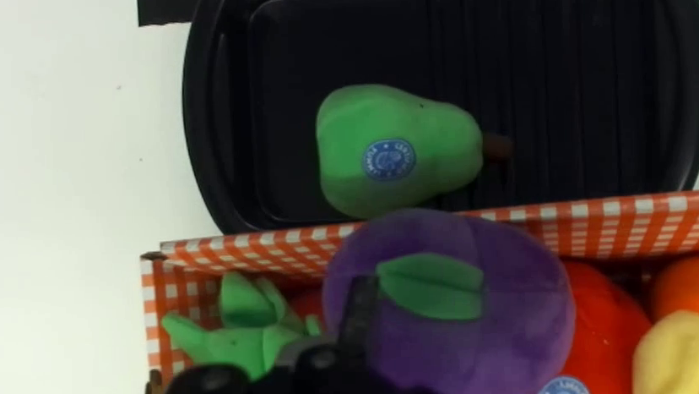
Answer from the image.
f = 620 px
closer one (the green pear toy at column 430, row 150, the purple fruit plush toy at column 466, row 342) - the purple fruit plush toy
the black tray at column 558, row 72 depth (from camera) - 309 millimeters
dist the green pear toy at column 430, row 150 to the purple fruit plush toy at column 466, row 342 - 125 millimeters
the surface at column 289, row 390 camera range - 114 millimeters
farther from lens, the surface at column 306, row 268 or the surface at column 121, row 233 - the surface at column 121, row 233
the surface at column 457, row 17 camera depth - 324 millimeters
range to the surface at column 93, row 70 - 376 millimeters
